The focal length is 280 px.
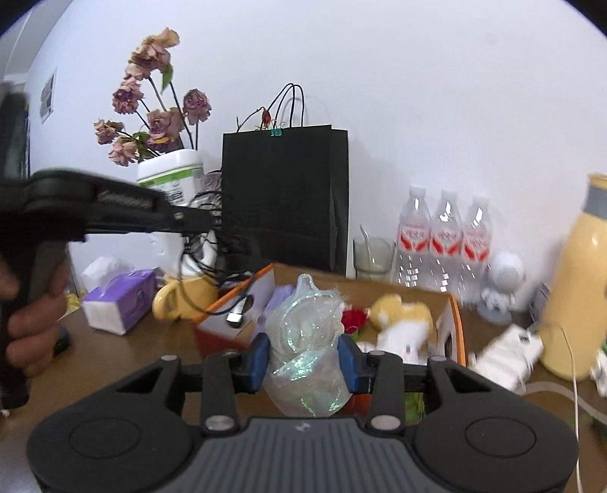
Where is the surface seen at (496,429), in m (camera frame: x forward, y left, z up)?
(0.045, -0.044, -0.035)

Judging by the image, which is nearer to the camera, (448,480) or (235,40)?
(448,480)

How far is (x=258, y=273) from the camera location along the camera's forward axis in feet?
1.548

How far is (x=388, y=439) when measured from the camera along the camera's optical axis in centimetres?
5.0

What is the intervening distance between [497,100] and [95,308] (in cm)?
81.3

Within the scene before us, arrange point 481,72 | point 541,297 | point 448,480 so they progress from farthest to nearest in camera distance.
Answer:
point 541,297 > point 481,72 > point 448,480

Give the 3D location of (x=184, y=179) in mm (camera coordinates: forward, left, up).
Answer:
(383, 179, 142)

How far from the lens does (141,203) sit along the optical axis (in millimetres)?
131

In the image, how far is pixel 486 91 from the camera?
14.12 inches

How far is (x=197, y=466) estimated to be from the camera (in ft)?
0.134

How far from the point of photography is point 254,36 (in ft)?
1.569

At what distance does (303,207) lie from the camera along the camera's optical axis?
0.493 meters

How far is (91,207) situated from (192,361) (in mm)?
309

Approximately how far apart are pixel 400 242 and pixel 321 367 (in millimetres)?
426

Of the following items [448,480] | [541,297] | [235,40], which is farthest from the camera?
[235,40]

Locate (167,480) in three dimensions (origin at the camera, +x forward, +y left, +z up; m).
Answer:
(0.036, 0.024, -0.037)

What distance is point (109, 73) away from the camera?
69.8 centimetres

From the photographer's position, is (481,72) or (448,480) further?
(481,72)

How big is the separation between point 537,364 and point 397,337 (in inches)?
10.25

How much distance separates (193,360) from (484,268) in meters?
0.519

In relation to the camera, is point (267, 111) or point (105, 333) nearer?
point (105, 333)

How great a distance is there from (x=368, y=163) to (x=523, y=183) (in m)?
0.318

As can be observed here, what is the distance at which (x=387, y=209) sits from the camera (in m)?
0.540
